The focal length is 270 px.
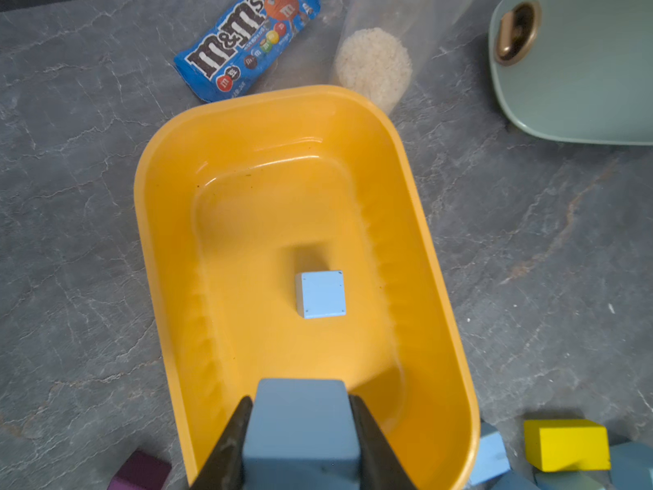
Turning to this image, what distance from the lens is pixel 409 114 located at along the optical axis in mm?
262

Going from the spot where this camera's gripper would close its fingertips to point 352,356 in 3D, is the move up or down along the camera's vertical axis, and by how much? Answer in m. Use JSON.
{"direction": "down", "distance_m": 0.031}

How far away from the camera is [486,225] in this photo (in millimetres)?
264

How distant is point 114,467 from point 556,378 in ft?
1.178

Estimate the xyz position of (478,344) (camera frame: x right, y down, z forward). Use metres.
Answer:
(0.129, 0.079, 0.248)

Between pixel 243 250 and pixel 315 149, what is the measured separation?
0.314ft

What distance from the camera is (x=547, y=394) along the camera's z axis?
0.255 meters

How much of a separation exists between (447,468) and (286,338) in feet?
0.406

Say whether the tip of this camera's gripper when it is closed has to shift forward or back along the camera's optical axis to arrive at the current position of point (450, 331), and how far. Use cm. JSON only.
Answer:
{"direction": "forward", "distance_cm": 7.8}

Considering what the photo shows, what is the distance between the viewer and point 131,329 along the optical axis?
0.190 meters

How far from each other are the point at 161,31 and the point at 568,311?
0.427 meters

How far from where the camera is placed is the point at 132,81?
21.2cm

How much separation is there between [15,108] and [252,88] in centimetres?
18.4

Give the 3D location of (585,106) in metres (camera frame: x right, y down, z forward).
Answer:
(0.194, -0.098, 0.228)

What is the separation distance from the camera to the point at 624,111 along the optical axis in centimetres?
23.1

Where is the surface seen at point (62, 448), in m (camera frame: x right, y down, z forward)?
(-0.184, 0.133, 0.171)

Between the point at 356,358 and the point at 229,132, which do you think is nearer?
the point at 229,132

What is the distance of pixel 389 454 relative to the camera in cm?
6.8

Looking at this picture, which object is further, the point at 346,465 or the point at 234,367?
the point at 234,367

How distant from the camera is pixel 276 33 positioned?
9.04 inches

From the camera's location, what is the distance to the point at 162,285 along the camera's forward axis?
0.469 ft

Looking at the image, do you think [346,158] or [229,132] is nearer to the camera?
[229,132]

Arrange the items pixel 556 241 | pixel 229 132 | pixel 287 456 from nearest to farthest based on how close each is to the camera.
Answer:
pixel 287 456
pixel 229 132
pixel 556 241

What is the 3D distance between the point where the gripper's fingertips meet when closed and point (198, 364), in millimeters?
101

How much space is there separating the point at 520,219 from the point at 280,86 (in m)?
0.246

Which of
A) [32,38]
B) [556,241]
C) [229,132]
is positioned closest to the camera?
[229,132]

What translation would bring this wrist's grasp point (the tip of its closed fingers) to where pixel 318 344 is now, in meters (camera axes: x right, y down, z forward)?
(0.002, 0.022, 0.120)
